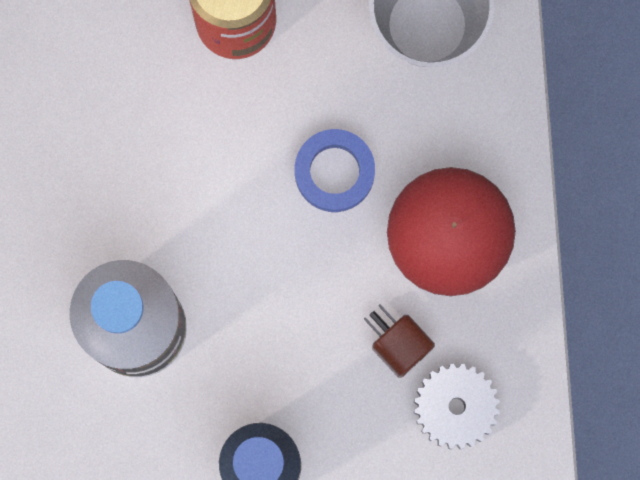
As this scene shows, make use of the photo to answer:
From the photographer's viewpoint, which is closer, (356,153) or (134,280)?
(134,280)

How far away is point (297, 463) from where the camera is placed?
70.63 inches

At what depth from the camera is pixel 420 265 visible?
1.85 metres

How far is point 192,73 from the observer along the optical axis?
1.93m

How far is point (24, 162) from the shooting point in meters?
1.92

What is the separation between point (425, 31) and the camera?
1926 mm

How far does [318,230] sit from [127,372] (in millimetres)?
169

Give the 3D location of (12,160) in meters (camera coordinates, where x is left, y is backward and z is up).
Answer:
(0.200, -1.922, 0.052)

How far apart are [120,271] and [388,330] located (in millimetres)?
204

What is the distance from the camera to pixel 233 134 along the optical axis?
1.92 meters

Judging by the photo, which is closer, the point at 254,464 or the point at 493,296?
the point at 254,464

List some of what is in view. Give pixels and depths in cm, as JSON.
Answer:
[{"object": "plug", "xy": [400, 343], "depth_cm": 187.4}, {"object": "bottle", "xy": [128, 318], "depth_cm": 171.4}]

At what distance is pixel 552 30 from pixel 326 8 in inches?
29.13

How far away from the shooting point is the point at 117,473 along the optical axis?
190.3 cm

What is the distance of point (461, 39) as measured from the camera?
6.317ft

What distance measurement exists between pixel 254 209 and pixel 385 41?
0.15m

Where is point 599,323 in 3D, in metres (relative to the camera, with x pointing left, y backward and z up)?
(-0.248, -2.618, -0.074)

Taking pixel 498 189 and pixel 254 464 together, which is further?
pixel 498 189
